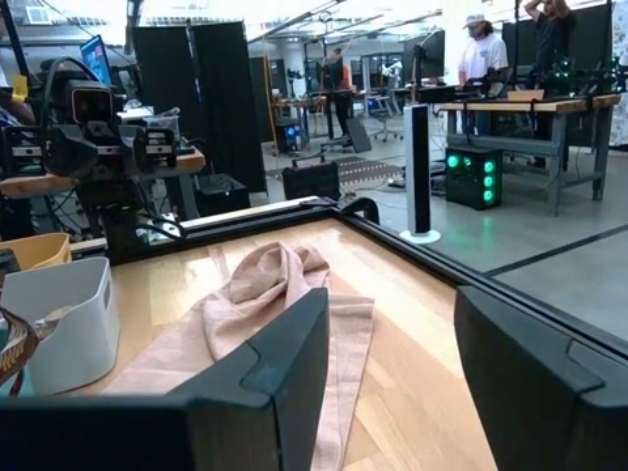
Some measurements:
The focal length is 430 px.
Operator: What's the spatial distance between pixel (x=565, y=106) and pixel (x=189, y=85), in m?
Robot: 3.03 metres.
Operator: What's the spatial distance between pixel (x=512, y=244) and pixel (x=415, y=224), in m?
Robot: 0.68 metres.
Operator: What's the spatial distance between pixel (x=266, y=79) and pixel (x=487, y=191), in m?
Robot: 3.28 metres.
